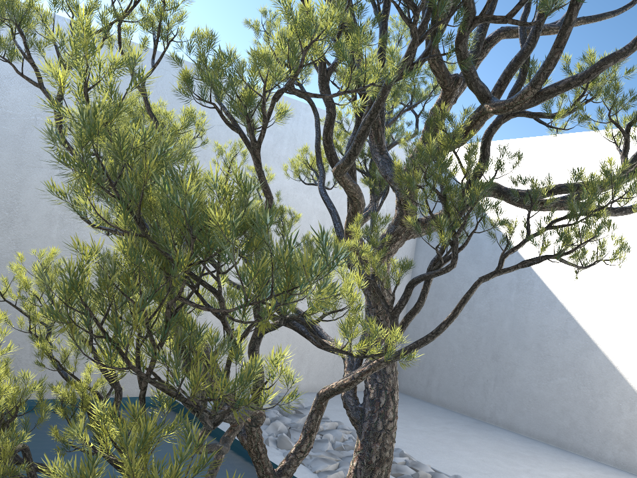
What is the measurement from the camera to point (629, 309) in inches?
183

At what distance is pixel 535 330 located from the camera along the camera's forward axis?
5.27 m

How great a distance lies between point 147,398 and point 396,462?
7.07ft

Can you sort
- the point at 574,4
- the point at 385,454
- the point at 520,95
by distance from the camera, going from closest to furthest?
1. the point at 574,4
2. the point at 520,95
3. the point at 385,454

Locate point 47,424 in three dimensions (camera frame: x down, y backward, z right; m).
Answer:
(1.25, -3.88, -1.82)

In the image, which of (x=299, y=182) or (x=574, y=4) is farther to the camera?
(x=299, y=182)

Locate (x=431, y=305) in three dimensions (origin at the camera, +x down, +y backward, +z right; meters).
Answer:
(0.72, -6.27, 1.22)

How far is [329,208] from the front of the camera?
8.52 feet

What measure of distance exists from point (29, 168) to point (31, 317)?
2587mm

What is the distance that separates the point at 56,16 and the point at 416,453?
13.2 ft

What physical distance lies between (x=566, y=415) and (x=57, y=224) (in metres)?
4.38

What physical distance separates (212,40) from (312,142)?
4226 mm

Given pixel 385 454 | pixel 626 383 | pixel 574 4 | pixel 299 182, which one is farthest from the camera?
pixel 299 182

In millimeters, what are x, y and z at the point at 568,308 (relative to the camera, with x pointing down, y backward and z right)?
(602, -5049, 2177)

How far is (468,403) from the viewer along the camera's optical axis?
225 inches

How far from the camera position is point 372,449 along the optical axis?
2.20 meters

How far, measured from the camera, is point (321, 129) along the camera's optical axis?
5.73m

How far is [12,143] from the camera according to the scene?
4.14 meters

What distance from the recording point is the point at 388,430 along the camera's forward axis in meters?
2.23

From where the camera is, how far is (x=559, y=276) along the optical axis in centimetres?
517

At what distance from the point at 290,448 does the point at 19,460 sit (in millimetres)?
2479

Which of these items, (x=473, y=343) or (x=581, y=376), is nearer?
(x=581, y=376)
